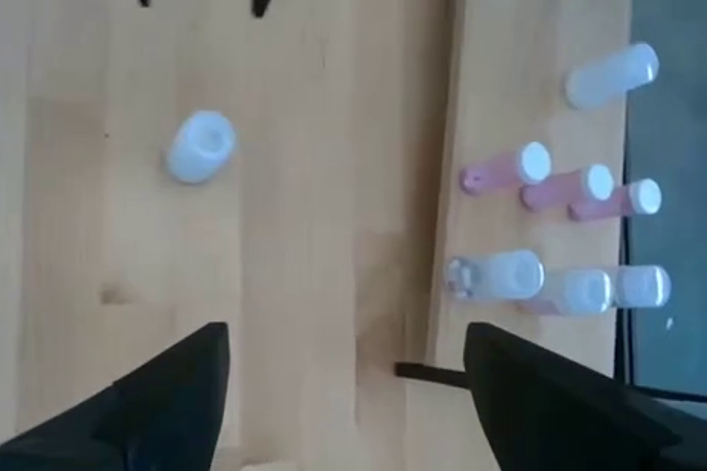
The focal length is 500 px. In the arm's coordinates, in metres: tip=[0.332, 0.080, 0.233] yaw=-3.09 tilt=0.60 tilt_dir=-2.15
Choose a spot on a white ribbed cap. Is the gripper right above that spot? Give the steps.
White ribbed cap: pixel (200, 150)
Spot straight below the gripper: (175, 331)
Gap right in the image ≈ 0.000 m
Gap up in the image ≈ 0.106 m
Image right, in the arm's axes = (cos(yaw), sin(yaw)) = (cos(-3.09), sin(-3.09)) = (-0.999, -0.052)
Image up, in the arm's axes = (-sin(yaw), cos(yaw)) = (0.052, -0.999)
Move = gap right × image right + gap up × image up = 0.000 × (-0.999, -0.052) + 0.106 × (0.052, -0.999) = (0.006, -0.106) m
New position = tip + move = (0.332, 0.080) + (0.006, -0.106) = (0.338, -0.026) m
Distance to move = √(0.006² + (-0.106)²) = 0.106 m
Lined up (within 0.02 m)? 0.106 ≥ 0.02, so no
